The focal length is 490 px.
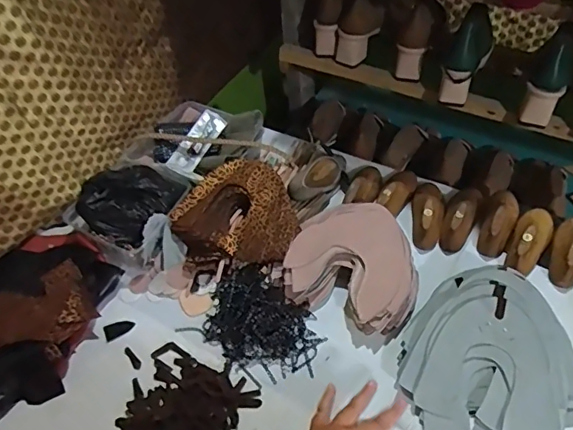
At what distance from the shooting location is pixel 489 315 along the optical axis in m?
0.639

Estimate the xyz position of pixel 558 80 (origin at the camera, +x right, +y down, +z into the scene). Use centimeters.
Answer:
(42.2, -20.9, 75.6)

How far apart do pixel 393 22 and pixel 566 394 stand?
703 millimetres

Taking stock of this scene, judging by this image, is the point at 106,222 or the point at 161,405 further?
the point at 106,222

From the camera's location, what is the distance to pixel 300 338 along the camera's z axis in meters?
0.690

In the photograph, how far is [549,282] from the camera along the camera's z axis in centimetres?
73.9

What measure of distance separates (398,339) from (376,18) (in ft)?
1.999

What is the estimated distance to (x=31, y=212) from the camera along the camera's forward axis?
0.819 meters

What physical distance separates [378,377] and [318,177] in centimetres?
32.0

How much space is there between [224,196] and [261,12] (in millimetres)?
627

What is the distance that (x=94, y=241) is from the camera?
2.638 feet

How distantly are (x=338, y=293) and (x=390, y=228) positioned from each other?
12.7 centimetres

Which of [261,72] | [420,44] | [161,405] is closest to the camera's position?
[161,405]

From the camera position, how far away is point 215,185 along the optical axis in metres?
0.796

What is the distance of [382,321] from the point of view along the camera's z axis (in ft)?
2.151

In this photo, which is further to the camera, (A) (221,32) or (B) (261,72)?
(B) (261,72)

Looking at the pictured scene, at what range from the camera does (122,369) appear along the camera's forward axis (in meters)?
0.695

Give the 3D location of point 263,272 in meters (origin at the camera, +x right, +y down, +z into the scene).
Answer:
(-0.035, 0.087, 0.732)

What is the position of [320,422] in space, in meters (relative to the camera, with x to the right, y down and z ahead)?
(0.038, 0.233, 0.546)

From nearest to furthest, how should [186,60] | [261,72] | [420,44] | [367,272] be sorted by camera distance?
1. [367,272]
2. [420,44]
3. [186,60]
4. [261,72]

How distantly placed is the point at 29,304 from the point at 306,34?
76.5cm

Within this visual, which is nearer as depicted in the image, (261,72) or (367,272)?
(367,272)

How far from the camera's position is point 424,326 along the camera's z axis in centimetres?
65.3
